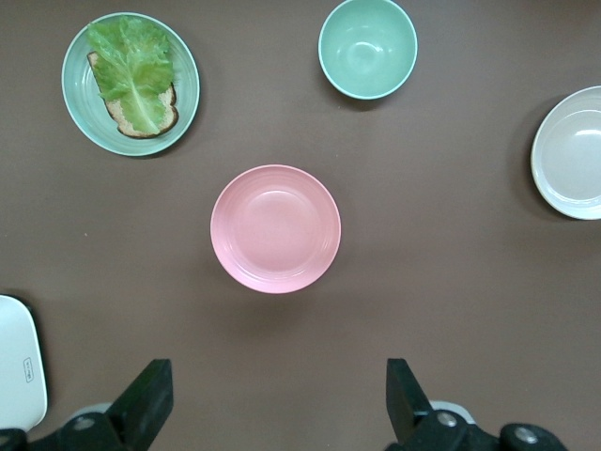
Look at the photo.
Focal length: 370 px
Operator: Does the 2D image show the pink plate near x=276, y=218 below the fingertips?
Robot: No
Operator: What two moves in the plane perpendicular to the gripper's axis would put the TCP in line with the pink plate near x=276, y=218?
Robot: Left 1.3 in, up 1.7 in
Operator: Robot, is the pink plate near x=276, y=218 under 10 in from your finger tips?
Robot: No
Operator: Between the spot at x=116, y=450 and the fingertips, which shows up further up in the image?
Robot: The fingertips
